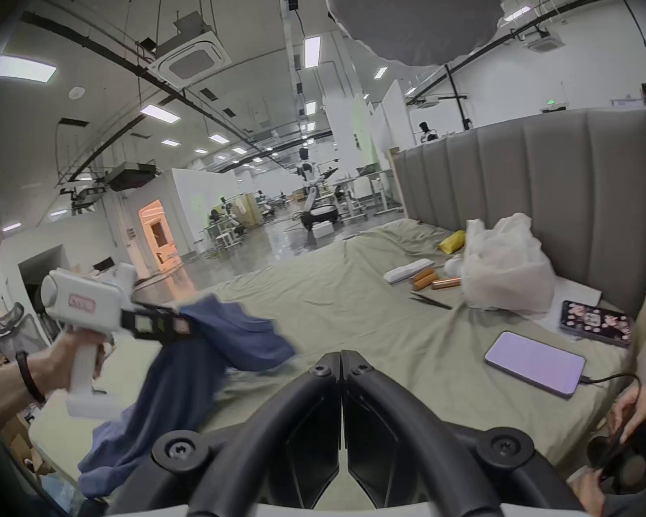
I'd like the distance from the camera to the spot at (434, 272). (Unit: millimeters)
The depth is 589 millimeters.
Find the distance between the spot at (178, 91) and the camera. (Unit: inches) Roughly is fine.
Looks like 135 inches.
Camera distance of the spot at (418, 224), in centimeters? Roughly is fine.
Estimated at 100 centimeters.
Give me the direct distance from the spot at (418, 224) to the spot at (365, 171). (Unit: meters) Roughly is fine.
Best guess: 3.11 meters.
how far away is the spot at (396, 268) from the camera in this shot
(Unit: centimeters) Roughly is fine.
Maybe 65 centimeters.
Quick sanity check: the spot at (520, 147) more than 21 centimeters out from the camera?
yes
